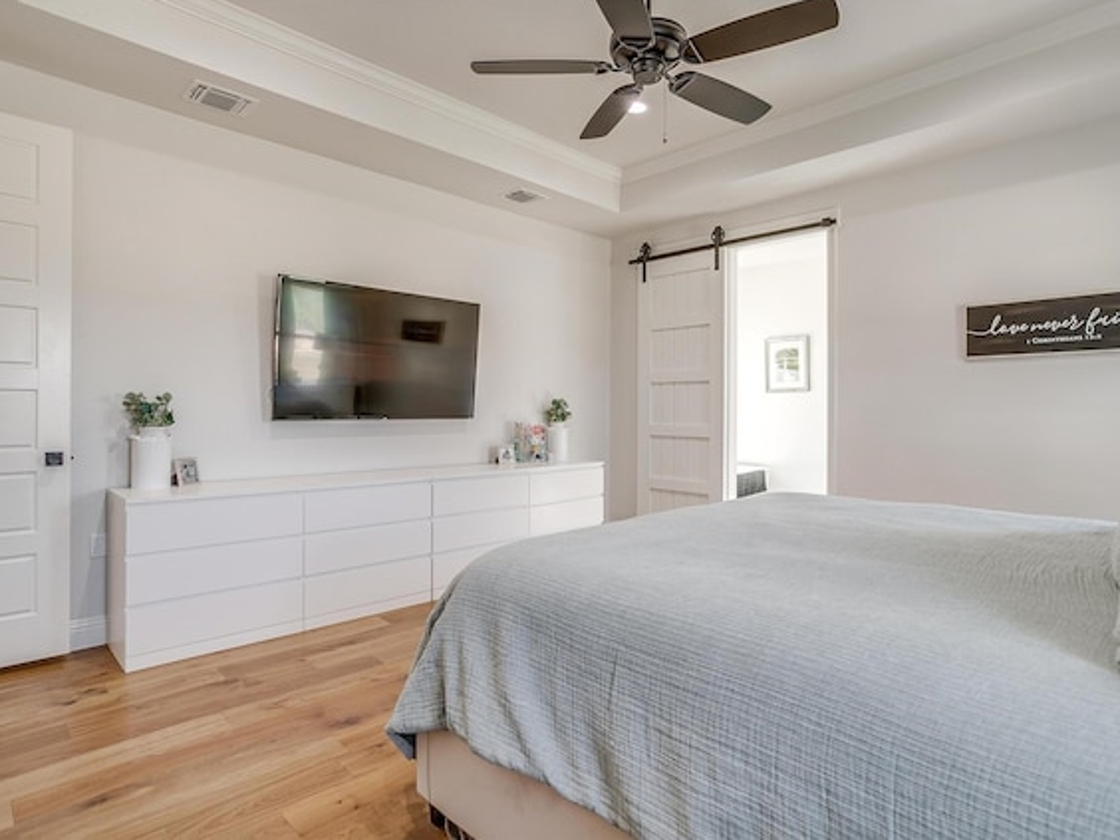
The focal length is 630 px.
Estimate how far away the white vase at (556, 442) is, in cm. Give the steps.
Endpoints: (557, 422), (558, 463)
True size ≈ 30.6 cm
Apparent size = √((558 - 557)² + (463 - 422)²) = 41 px
Depth = focal length × true size / apparent size = 630 × 30.6 / 41 = 470.2 cm
